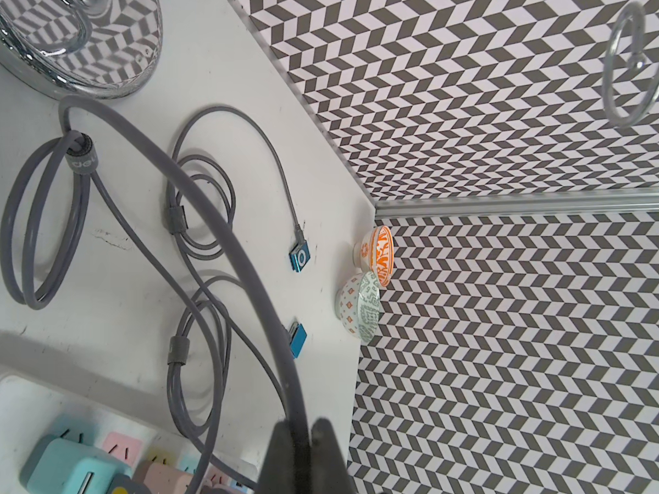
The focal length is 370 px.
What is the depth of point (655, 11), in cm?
36.8
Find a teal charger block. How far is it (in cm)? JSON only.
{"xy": [70, 471], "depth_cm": 21.1}
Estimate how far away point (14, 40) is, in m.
0.236
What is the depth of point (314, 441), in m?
0.082
